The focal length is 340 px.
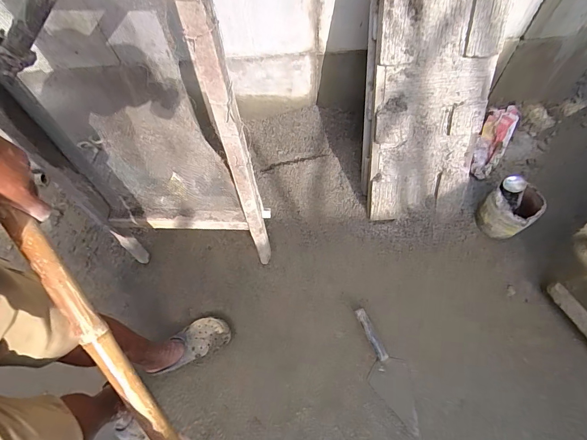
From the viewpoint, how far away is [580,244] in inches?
47.67

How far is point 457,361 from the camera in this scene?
109.6 cm

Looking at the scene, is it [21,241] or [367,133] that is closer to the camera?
[21,241]

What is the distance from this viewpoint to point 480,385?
1.068m

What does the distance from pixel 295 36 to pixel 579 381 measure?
1441 millimetres

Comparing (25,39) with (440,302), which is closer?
(25,39)

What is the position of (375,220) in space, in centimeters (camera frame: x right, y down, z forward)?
(30.8, 0.1, 128.8)

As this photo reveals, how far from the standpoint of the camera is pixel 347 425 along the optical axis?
1.030 meters

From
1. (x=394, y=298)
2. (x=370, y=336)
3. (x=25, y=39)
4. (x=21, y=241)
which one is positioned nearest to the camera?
(x=21, y=241)

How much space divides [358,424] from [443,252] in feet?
2.099

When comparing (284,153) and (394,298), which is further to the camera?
(284,153)

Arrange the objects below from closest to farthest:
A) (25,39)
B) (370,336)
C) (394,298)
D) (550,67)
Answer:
(25,39) < (370,336) < (394,298) < (550,67)

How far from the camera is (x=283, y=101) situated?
4.790ft

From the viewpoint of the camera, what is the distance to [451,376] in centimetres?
107.8

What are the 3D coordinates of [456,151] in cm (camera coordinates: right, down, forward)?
(53.4, -22.5, 112.0)

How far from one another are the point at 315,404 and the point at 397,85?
3.281ft

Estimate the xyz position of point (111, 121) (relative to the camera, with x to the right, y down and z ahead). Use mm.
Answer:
(-475, -256, 891)

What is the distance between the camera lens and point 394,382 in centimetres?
107.0

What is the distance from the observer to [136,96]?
4.642 feet

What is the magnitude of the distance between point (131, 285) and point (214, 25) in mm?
1025

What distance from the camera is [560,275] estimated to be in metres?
1.170

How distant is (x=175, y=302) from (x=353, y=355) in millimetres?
652

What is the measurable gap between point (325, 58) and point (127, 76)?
0.779 m
